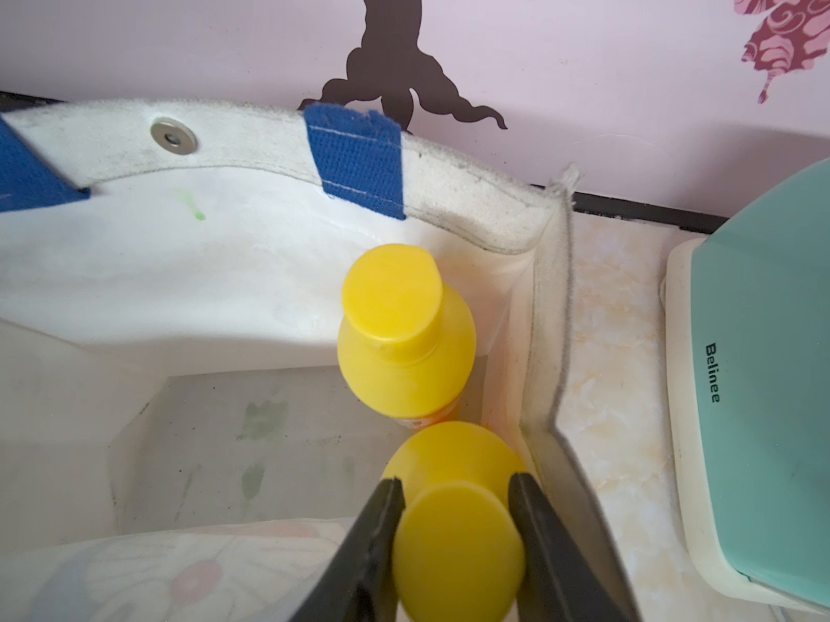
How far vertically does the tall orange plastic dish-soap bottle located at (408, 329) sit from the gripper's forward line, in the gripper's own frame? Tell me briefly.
4.0 cm up.
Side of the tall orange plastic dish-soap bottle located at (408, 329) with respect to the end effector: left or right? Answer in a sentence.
I'm going with left.
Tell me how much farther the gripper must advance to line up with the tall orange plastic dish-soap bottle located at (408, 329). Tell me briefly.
Roughly 1.7 cm ahead of the tips.
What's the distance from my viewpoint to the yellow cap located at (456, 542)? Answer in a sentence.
The camera is 7.1 cm from the yellow cap located at (456, 542).
